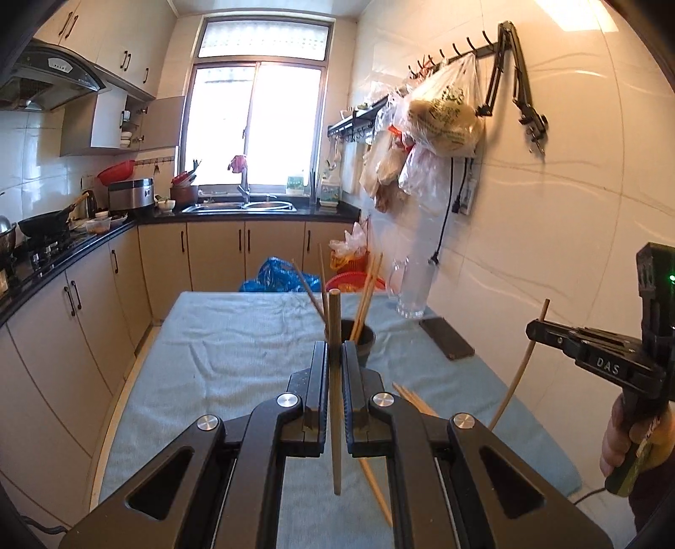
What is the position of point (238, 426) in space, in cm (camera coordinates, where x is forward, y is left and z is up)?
(6.7, 3.0, -4.4)

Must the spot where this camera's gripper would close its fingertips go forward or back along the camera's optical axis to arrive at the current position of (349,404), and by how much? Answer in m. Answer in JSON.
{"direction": "back", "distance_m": 0.054}

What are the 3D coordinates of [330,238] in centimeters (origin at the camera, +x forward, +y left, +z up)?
(161.9, 3.5, 27.1)

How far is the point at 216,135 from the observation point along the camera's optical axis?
5.581ft

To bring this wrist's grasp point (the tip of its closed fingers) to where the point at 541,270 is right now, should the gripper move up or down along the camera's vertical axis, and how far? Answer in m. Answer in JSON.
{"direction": "up", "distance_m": 0.060}

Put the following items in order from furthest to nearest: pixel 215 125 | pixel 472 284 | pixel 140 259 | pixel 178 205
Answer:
pixel 215 125 → pixel 178 205 → pixel 140 259 → pixel 472 284

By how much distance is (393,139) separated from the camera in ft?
3.032

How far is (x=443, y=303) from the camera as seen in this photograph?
0.853m

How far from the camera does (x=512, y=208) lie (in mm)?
547

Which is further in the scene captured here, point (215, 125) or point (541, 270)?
point (215, 125)

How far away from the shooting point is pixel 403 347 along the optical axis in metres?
0.544

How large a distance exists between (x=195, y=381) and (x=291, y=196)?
1814 mm

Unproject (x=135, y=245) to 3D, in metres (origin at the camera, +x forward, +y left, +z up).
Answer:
(1.228, 1.225, 0.217)

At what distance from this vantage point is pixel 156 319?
1512mm

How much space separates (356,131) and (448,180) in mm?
1029

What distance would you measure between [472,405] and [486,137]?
71.3cm

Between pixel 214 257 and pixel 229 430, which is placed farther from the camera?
pixel 214 257

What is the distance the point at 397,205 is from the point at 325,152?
1025mm

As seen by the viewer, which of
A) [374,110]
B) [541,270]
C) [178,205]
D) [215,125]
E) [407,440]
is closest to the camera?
[407,440]

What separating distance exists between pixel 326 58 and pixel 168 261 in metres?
2.016

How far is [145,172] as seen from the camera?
1.516 m

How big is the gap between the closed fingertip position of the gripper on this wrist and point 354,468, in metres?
0.256

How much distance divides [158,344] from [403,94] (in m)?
1.120

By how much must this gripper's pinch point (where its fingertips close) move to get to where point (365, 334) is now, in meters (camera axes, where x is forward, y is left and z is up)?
(0.291, -0.049, -0.052)

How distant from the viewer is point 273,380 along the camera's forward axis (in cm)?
41.1

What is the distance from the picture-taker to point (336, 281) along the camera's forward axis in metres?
1.138
